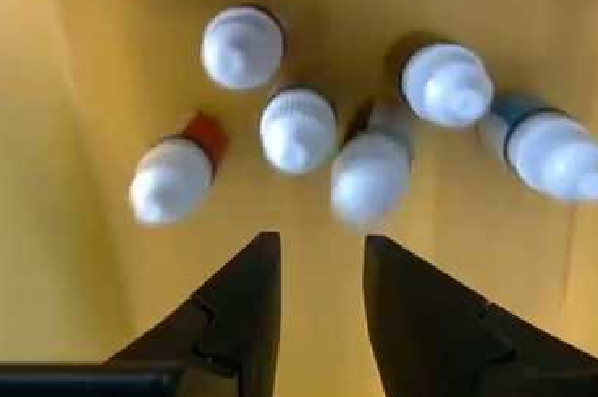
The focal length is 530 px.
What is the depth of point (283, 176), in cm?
16.0
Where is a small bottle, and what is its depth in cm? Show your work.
Location: (547, 147)
Opposite edges: (527, 184), (572, 119)
Size in pixels = sqrt((572 - 527)^2 + (184 - 119)^2) = 79 px
Real size: about 1.7 cm
Distance from the camera = focal length * real size / size in pixels = 530 * 1.7 / 79 = 11.4 cm
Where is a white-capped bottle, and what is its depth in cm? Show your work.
Location: (244, 42)
Opposite edges: (244, 7), (244, 89)
Size in pixels = 89 - 7 = 82 px
Real size: about 1.7 cm
Distance from the camera = focal length * real size / size in pixels = 530 * 1.7 / 82 = 11.0 cm
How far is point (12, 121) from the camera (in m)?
0.157
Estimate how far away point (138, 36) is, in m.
0.148
